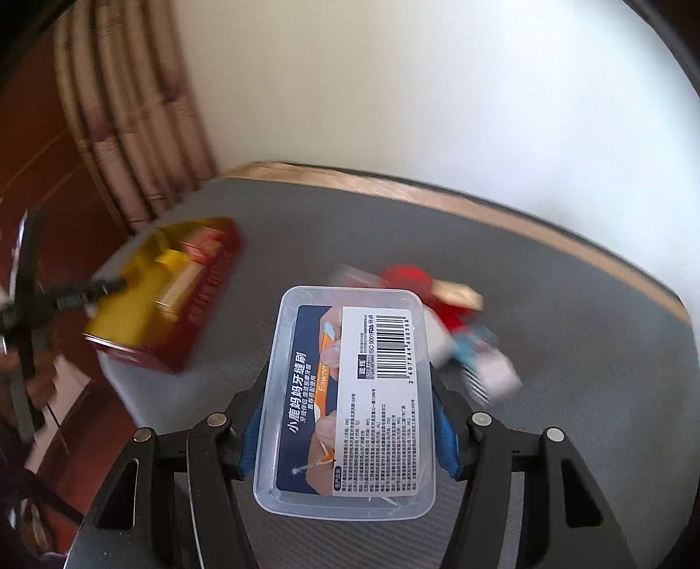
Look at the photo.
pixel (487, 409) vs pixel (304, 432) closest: pixel (304, 432)
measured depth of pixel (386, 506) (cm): 7
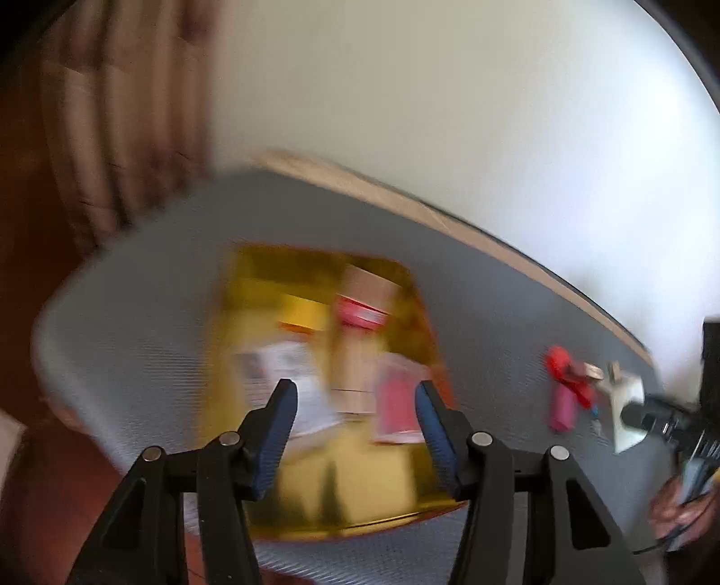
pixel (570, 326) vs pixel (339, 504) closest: pixel (339, 504)
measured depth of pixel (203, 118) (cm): 51
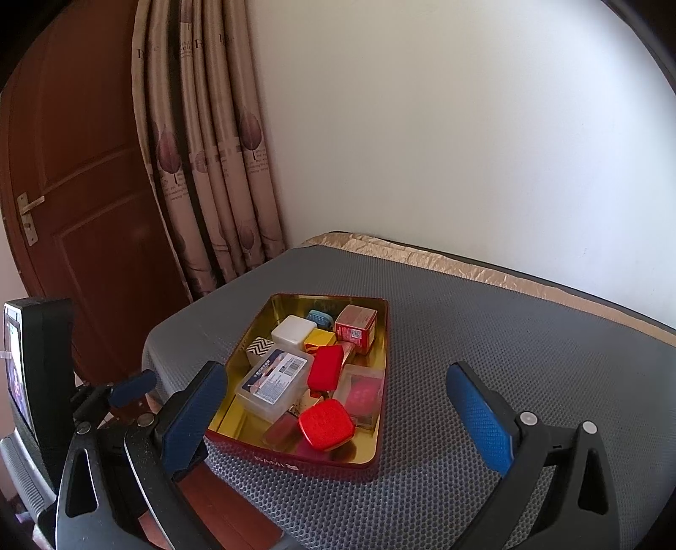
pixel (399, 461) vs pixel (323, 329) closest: pixel (399, 461)
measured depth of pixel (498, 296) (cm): 43
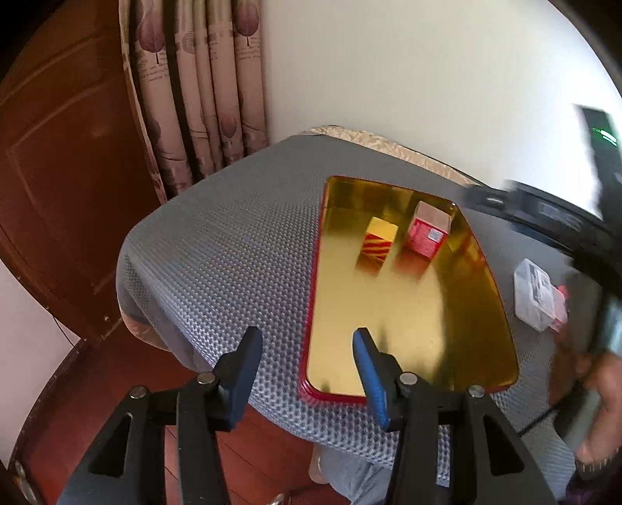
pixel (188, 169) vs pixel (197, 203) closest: pixel (197, 203)
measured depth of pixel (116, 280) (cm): 32
